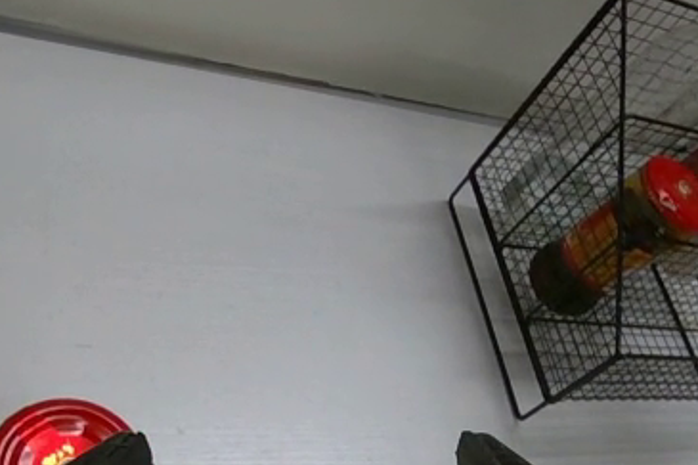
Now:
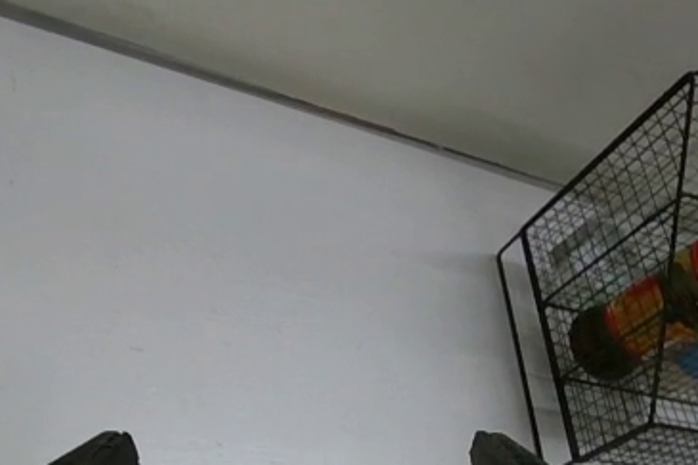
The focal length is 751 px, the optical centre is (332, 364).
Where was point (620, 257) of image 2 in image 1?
[571, 188]
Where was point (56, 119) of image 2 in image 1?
out of view
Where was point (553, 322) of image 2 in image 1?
[511, 262]
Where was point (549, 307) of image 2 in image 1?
[506, 247]
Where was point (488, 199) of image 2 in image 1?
[433, 144]
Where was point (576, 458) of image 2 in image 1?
[548, 398]
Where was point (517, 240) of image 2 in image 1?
[466, 182]
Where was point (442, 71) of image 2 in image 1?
[370, 16]
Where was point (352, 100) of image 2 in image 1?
[281, 57]
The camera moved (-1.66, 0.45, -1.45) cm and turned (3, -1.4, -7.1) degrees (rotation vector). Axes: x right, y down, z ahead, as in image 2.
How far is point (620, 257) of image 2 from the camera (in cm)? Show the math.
Same point in image 1: (571, 188)
Lens distortion: small
Without the rotation = (571, 188) rotated by (-3, 1.4, 7.1) degrees = (606, 259)
Shift in x = 606 - 620 = -14 px
Pixels from centre = 606 - 332 = 274 px
Depth = (focal length * move right - pixels from centre * move ahead) / shift = (751 * (-1.66) - 274 * (-1.45)) / (-14) = (-1246.66 - (-397.3)) / (-14) = -849.36 / (-14) = 60.7 cm
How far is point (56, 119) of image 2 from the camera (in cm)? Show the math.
Same point in image 1: out of view, so can't triangulate
Estimated depth ≈ 54.2 cm
